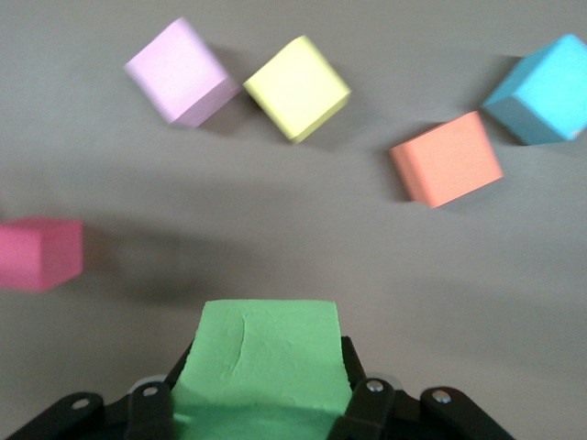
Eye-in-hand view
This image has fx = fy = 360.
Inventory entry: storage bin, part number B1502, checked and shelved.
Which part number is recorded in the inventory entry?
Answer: B1502
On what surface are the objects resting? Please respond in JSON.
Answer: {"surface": "plain grey surface"}
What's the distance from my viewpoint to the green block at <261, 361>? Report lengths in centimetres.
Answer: 12.1
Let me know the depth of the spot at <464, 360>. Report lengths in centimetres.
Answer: 38.1
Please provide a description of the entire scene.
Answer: Several coloured blocks, in pink, lilac, yellow, orange and blue, rest apart from one another on a plain grey surface. In the foreground, a green block is positioned between the dark jaws of a gripper. The blocks cast soft shadows on the surface.
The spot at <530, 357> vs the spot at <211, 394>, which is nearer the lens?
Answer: spot at <211, 394>
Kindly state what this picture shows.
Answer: The picture shows a dark gripper with a green block between its jaws, above a grey surface on which blocks of various colours are scattered.
